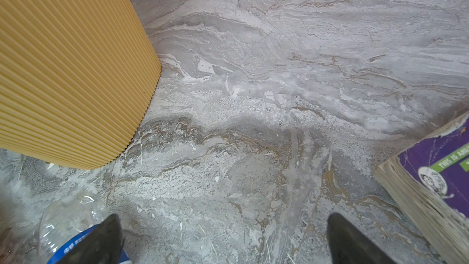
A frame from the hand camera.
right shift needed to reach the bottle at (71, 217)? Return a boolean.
false
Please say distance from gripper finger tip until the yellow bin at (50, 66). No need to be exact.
The fingertips are 18 cm from the yellow bin at (50, 66).
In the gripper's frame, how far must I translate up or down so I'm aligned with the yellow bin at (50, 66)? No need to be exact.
For the arm to point straight at the yellow bin at (50, 66), its up/down shift in the tool frame is 4 cm up.
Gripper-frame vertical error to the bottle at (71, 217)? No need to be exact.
The gripper's vertical error to the bottle at (71, 217), expressed in its own frame, is 14 cm down.
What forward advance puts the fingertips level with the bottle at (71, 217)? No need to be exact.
About 11 cm.
